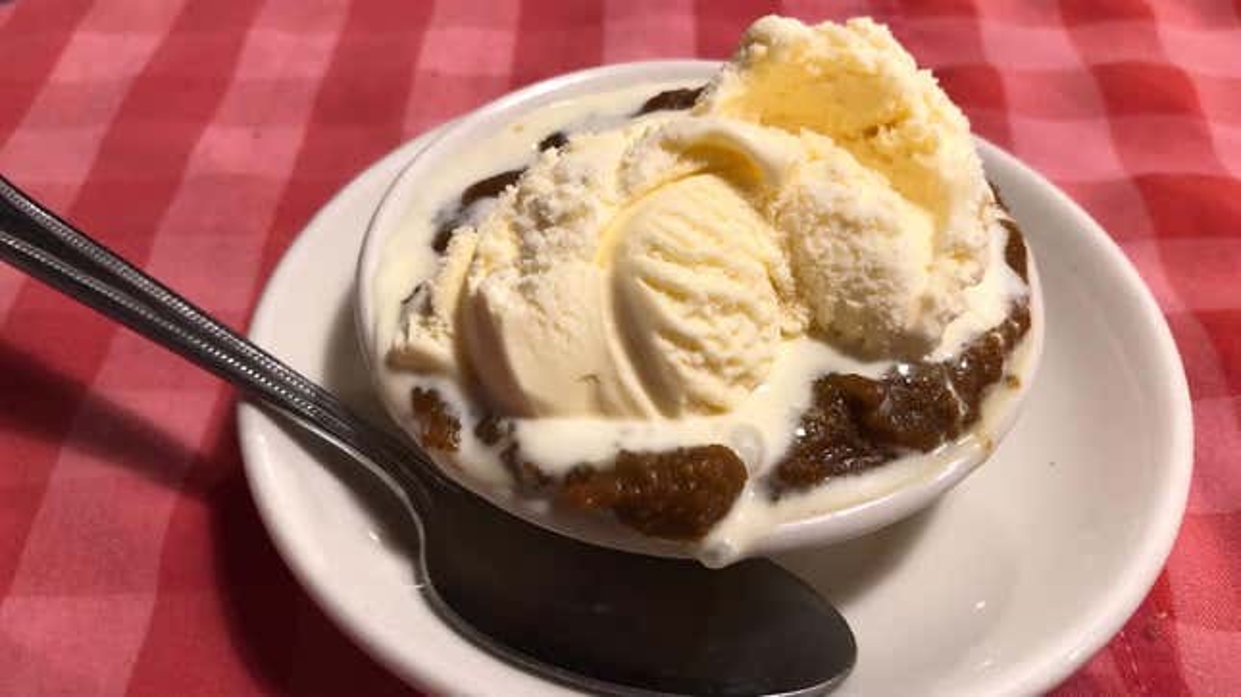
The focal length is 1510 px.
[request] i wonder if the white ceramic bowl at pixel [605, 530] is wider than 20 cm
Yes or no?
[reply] no
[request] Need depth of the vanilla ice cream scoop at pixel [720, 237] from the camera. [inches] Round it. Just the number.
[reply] 10
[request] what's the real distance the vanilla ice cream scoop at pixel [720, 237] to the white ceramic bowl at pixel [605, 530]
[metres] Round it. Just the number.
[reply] 0.05
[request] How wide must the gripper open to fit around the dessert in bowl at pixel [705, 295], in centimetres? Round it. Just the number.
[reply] 11
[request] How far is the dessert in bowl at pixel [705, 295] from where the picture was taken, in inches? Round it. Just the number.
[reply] 10
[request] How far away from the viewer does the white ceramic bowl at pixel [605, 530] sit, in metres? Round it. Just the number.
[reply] 0.24
